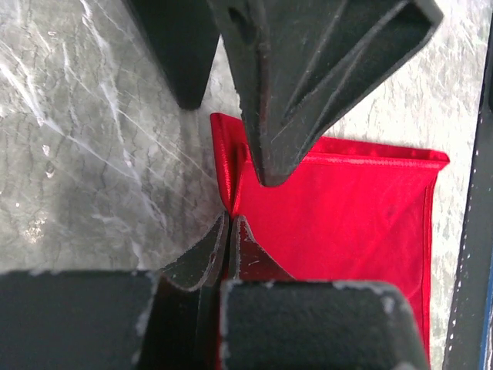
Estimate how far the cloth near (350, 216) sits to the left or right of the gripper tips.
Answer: For the cloth near (350, 216): 84 millimetres to the right.
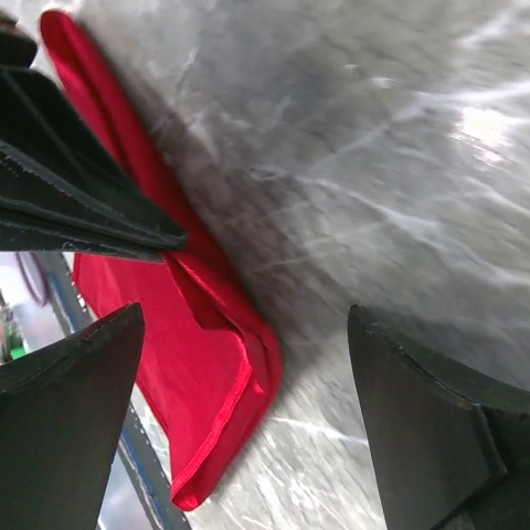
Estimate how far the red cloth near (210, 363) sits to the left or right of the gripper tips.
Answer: For the red cloth near (210, 363): 22 millimetres to the left.
